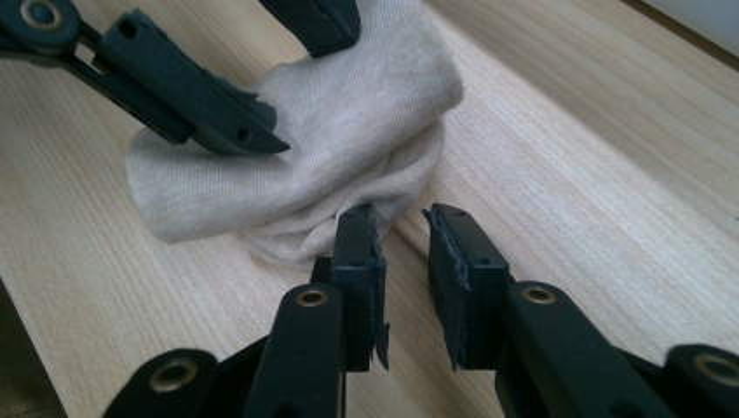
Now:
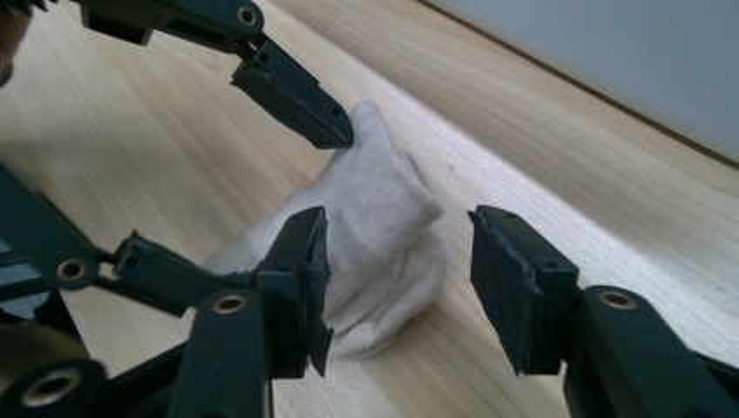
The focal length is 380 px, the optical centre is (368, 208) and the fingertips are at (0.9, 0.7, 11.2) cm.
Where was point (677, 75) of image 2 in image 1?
out of view
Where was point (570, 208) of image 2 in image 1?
[578, 123]
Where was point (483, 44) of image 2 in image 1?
out of view
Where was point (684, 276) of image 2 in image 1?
[699, 202]
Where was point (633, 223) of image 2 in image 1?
[648, 143]
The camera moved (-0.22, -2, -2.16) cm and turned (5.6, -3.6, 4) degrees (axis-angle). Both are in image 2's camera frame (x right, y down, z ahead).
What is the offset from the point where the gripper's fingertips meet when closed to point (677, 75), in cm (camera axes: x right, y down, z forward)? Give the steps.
Match in image 1: out of view, so can't triangulate
Depth ≈ 11.8 cm
Right of the camera = (x - centre x) * depth / focal length = (677 - 368) * 11.8 / 380 = 9.6 cm
Down from the camera = (y - centre y) * depth / focal length = (75 - 208) * 11.8 / 380 = -4.1 cm
From the fingertips = (right, down, depth) - fingertips = (9.6, -4.1, 11.8) - (0.9, 0.7, 11.2) = (8.7, -4.8, 0.6) cm
Between the fingers? no
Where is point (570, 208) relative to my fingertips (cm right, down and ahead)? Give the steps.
Match in image 1: (578, 123)
Lens distortion: small
Corrected for the turn = (578, 123) rotated by (-5.6, 3.6, -4) degrees = (601, 143)
Disparity in y = 143 - 208 = -65 px
Pixels from centre = 143 - 208 = -65 px
Depth = (focal length * move down - pixels from centre * move ahead) / disparity = (380 * (-2) - (-65) * (-2.16)) / (-65) = (-760 - 140.4) / (-65) = -900.4 / (-65) = 13.9 cm
Right of the camera = (x - centre x) * depth / focal length = (570 - 368) * 13.9 / 380 = 7.4 cm
Down from the camera = (y - centre y) * depth / focal length = (208 - 208) * 13.9 / 380 = 0.0 cm
From the fingertips = (right, down, depth) - fingertips = (7.4, 0.0, 13.9) - (0.9, 0.7, 11.2) = (6.5, -0.7, 2.7) cm
Between the fingers? no
